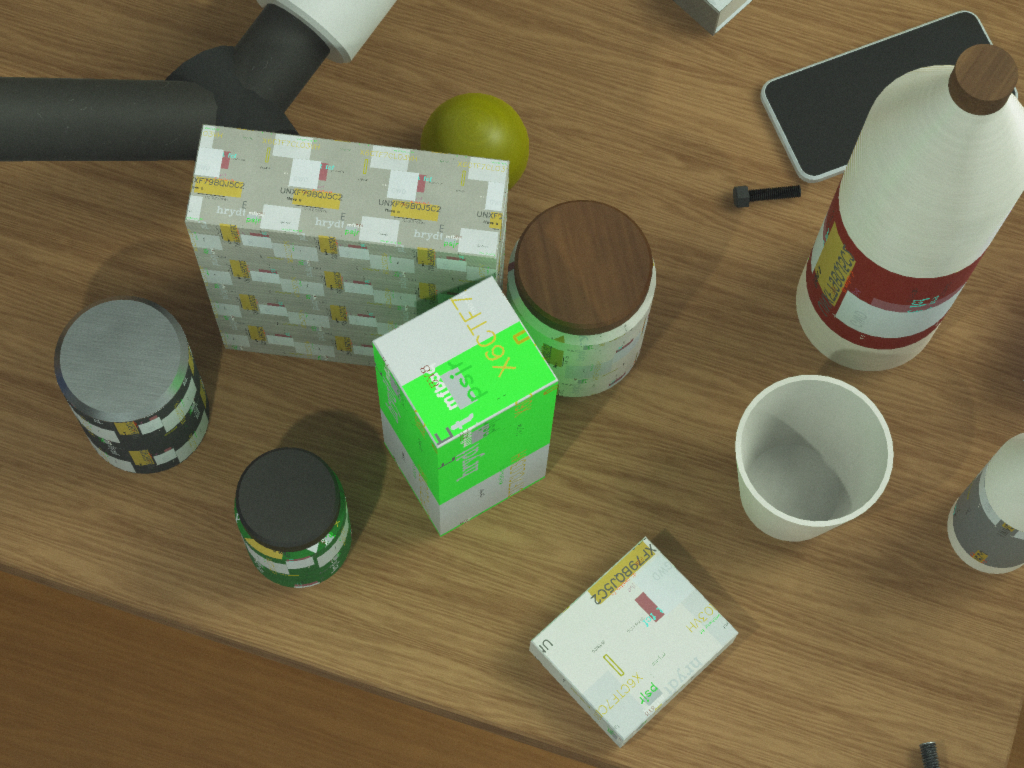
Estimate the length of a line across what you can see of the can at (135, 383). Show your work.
Physical size ≈ 7.1 cm
Endpoints: (75, 414), (192, 355)
Apparent size = √((192 − 75)² + (414 − 355)²) = 131 px
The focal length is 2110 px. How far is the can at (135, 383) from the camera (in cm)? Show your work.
Depth = focal length × physical size ÷ apparent size = 2110 × 7.1 ÷ 131 = 114.4 cm
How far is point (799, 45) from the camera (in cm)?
135.1
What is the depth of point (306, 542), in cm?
114.4
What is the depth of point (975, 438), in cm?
126.9
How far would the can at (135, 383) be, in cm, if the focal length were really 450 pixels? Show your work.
Depth = focal length × physical size ÷ apparent size = 450 × 7.1 ÷ 131 = 24.4 cm
